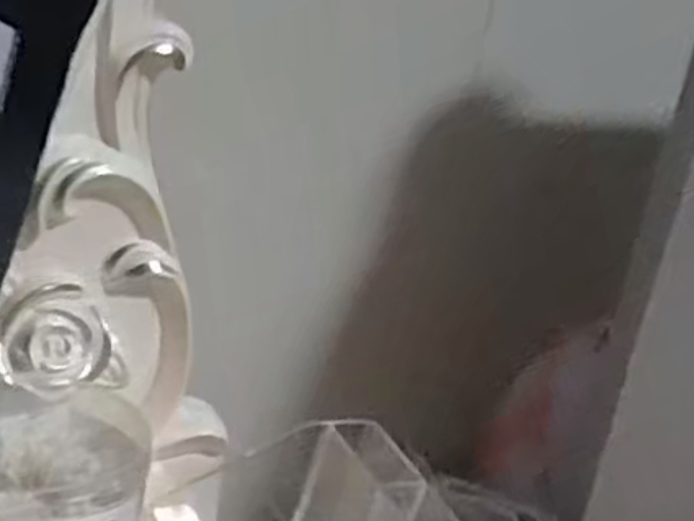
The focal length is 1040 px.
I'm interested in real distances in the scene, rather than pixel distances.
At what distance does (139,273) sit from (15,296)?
2.73 inches

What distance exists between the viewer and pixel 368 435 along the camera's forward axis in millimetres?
552

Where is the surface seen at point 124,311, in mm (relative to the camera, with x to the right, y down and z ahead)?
(-126, 28, 578)

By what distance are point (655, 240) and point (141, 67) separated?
30.0cm

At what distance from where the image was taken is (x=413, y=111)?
2.240ft

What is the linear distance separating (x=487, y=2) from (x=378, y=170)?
12.0 cm

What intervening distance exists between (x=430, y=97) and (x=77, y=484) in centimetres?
34.3

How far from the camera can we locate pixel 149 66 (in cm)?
52.4

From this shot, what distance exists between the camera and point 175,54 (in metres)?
0.524

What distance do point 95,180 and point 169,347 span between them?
0.376 feet

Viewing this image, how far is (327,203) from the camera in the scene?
71.0cm

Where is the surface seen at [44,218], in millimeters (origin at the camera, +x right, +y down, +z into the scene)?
(-155, -22, 522)

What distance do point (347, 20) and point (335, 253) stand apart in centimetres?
15.4

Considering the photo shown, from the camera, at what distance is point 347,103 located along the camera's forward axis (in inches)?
26.91

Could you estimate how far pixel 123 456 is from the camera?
1.664 ft

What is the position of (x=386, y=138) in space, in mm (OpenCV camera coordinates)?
(23, -77, 686)

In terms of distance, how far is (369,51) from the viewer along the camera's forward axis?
26.29 inches

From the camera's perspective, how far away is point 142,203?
55.0 cm
